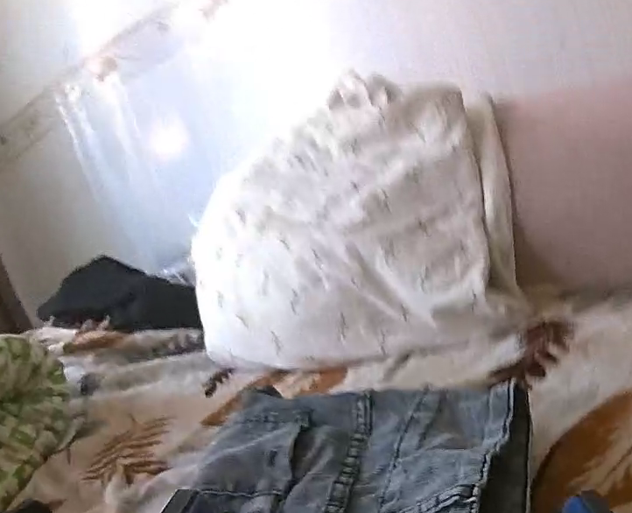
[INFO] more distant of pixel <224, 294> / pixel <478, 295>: pixel <224, 294>
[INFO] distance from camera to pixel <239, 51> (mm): 929
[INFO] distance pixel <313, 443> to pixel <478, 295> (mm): 230
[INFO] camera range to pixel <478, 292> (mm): 482
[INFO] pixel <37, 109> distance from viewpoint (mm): 1144
